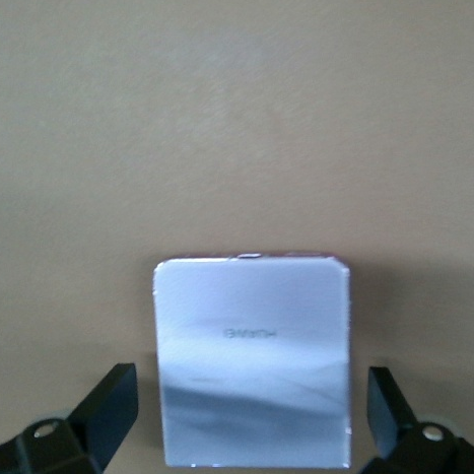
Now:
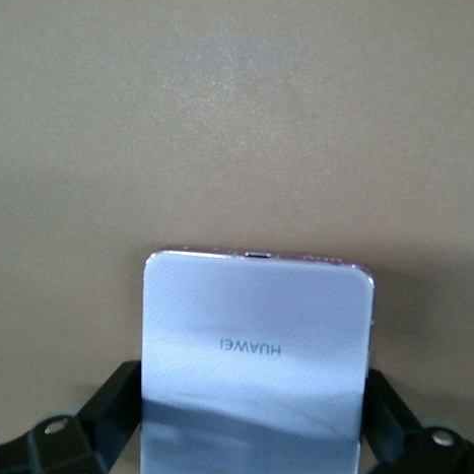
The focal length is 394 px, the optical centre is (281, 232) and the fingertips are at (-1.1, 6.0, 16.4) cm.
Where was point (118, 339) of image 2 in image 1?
[131, 337]
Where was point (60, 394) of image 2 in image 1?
[76, 384]
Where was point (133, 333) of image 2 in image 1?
[145, 331]
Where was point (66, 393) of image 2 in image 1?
[81, 383]
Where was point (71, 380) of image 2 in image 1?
[86, 372]
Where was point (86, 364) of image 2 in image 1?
[101, 359]
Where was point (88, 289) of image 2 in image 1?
[101, 292]
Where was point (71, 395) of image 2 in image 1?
[86, 385]
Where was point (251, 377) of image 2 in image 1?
[253, 359]
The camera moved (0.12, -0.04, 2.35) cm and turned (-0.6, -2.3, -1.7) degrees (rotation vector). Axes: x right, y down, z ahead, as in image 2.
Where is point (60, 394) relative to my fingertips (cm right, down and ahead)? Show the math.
In image 1: (76, 384)
Lens distortion: small
Corrected for the turn = (76, 384) rotated by (0.6, 2.3, 1.7) degrees = (92, 371)
Shift in x = 92 − 60 = 32 px
Pixels from centre = 92 − 281 = -189 px
Depth = (focal length × move right − pixels from centre × move ahead) ÷ shift = (394 × 0.12 − (-189) × 2.35) ÷ 32 = (47.28 − (-444.15)) ÷ 32 = 491.43 ÷ 32 = 15.4 cm
Right of the camera = (x − centre x) × depth ÷ focal length = (60 − 281) × 15.4 ÷ 394 = -8.6 cm
Down from the camera = (y − centre y) × depth ÷ focal length = (394 − 232) × 15.4 ÷ 394 = 6.3 cm
Offset = (right, down, depth) − fingertips = (-8.6, 6.3, 15.4) − (-1.1, 6.0, 16.4) = (-7.5, 0.3, -1.0) cm
Between the fingers? no
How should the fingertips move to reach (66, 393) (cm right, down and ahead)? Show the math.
In image 1: (81, 383)
Lens distortion: small
Corrected for the turn = (81, 383) rotated by (0.6, 2.3, 1.7) degrees = (97, 370)
Shift in x = 97 − 66 = 31 px
Pixels from centre = 97 − 281 = -184 px
Depth = (focal length × move right − pixels from centre × move ahead) ÷ shift = (394 × 0.12 − (-184) × 2.35) ÷ 31 = (47.28 − (-432.4)) ÷ 31 = 479.68 ÷ 31 = 15.5 cm
Right of the camera ≈ -8.6 cm
Down from the camera ≈ 6.4 cm
Offset = (right, down, depth) − fingertips = (-8.6, 6.4, 15.5) − (-1.1, 6.0, 16.4) = (-7.5, 0.4, -0.9) cm
Between the fingers? no
